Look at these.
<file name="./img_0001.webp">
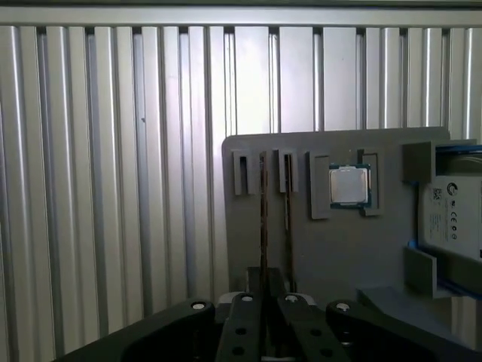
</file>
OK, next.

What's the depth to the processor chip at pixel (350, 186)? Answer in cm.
~25.3 cm
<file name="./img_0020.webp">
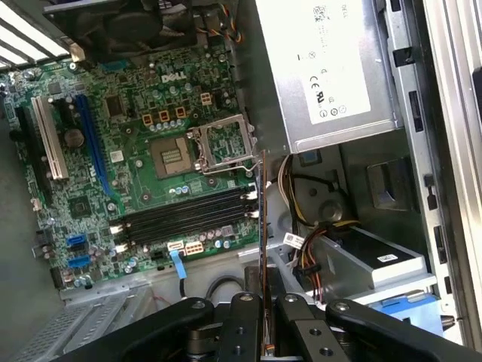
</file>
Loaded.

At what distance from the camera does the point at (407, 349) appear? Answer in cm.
~8.4 cm
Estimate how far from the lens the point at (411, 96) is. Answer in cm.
~19.4 cm
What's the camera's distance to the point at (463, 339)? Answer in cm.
~20.8 cm
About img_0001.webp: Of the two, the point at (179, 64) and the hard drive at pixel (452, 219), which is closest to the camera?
the hard drive at pixel (452, 219)
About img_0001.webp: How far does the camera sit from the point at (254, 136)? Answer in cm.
~25.6 cm
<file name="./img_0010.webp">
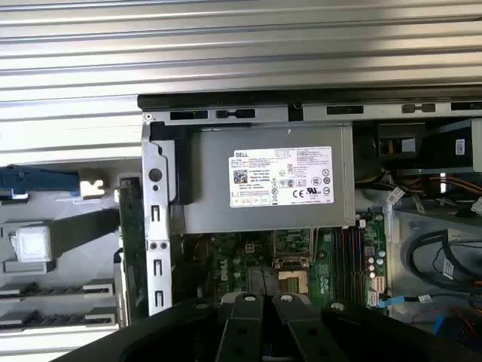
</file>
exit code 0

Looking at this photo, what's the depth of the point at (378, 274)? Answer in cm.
~36.5 cm
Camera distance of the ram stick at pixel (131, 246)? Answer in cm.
~31.1 cm
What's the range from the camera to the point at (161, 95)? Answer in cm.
~21.2 cm
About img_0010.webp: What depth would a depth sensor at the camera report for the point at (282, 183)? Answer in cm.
~22.4 cm
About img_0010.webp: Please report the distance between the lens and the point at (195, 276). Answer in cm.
~23.7 cm
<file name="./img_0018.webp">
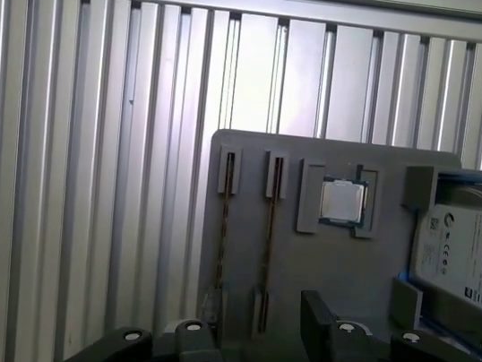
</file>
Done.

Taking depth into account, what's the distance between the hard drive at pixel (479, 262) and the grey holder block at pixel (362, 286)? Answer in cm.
~9.5 cm
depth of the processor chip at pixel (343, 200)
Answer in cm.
~27.7 cm
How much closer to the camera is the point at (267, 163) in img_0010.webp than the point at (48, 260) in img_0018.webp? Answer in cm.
6.1 cm
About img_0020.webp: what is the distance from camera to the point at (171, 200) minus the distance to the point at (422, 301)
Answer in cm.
~12.9 cm
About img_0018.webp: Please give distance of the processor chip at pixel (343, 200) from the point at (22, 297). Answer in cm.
~27.3 cm
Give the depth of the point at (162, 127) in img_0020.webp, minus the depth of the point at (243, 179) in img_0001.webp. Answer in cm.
7.7 cm
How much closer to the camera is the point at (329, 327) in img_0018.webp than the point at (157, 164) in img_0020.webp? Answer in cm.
21.6 cm
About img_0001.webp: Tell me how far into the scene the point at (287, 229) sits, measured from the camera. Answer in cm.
~25.8 cm
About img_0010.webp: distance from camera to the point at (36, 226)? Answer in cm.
~23.6 cm
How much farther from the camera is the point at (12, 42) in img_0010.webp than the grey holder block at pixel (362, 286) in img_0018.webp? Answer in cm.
8.6 cm
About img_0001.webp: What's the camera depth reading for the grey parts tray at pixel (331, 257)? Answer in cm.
~26.4 cm
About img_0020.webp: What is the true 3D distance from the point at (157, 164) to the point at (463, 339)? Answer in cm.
~30.6 cm
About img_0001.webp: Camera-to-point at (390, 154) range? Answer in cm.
~26.1 cm
